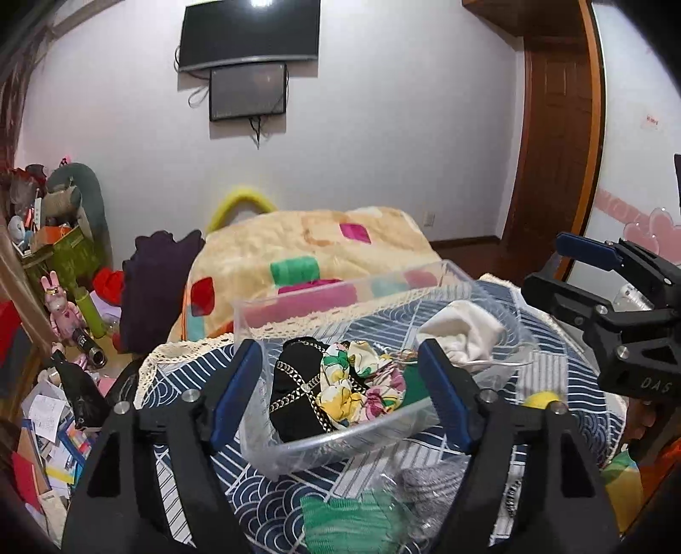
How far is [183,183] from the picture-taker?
118.4 cm

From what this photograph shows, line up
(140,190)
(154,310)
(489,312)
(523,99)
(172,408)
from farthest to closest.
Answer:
(523,99)
(140,190)
(154,310)
(489,312)
(172,408)

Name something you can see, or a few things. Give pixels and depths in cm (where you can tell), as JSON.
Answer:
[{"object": "white drawstring pouch", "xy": [459, 332], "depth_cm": 23.8}, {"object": "navy patterned cloth", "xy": [254, 502]}, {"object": "floral scarf", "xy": [357, 388]}, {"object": "clear plastic bin", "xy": [340, 442]}]

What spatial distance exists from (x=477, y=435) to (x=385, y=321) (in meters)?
0.269

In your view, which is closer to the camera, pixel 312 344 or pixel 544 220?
pixel 312 344

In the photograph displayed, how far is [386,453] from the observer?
0.183 m

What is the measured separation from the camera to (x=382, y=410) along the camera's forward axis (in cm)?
17.4

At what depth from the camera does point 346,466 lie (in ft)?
0.577

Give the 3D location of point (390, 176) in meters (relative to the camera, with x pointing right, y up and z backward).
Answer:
(0.315, 0.633, -1.565)

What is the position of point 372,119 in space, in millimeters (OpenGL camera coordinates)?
(182, 912, -1334)

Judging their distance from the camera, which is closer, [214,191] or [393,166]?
[214,191]

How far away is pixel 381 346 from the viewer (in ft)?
0.950

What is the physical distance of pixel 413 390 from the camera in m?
0.203

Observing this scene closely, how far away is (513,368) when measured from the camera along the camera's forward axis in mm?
190

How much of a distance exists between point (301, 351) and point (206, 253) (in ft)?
1.702

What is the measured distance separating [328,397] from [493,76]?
233.8 centimetres

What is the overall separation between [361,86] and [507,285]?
1380 millimetres

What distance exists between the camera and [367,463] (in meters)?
0.177
